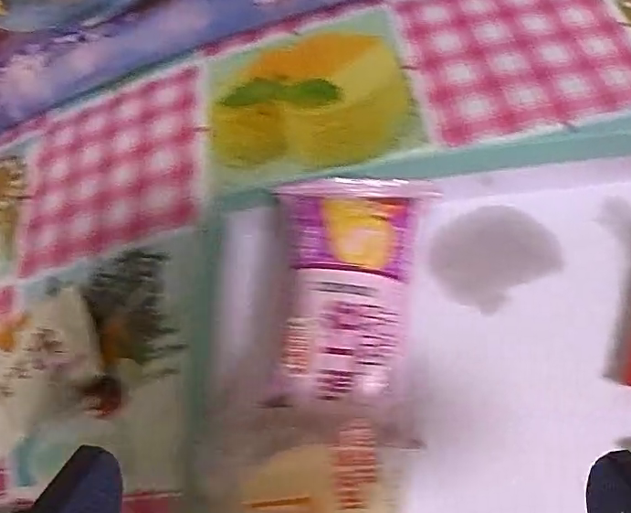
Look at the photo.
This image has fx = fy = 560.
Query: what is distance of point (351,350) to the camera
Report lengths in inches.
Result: Roughly 7.1 in from the viewpoint.
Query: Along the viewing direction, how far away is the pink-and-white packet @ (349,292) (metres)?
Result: 0.188 m.
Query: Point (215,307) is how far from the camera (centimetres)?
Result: Roughly 22.5 cm.
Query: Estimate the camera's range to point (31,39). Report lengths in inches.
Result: About 12.7 in.
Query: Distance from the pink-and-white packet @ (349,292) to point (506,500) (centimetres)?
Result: About 9.2 cm.
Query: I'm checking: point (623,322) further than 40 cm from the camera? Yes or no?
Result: no
